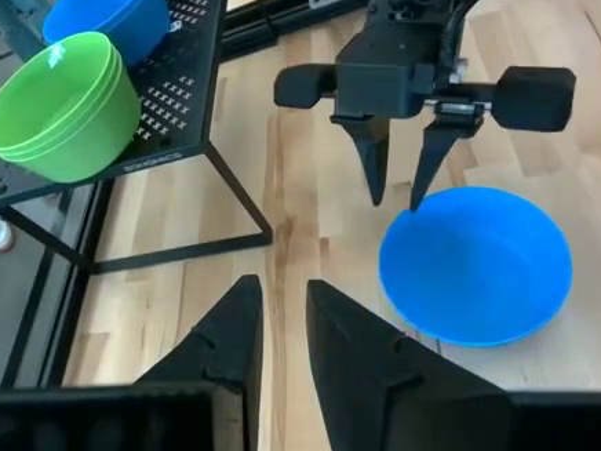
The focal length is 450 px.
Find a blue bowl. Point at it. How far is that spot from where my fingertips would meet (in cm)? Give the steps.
Where the fingertips would meet: at (288, 297), depth ≈ 11.0 cm
Blue bowl: at (477, 268), depth ≈ 33.4 cm
Forward = object depth - fingertip depth = 33.4 - 11.0 = 22.4 cm
Right of the fingertips ≈ 16.4 cm
Down from the fingertips ≈ 1.7 cm
Straight-line distance = √(forward² + right² + down²) = √(22.4² + 16.4² + 1.7²) = 27.8 cm
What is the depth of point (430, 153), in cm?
30.0
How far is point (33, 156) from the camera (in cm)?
31.1
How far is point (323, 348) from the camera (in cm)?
8.9
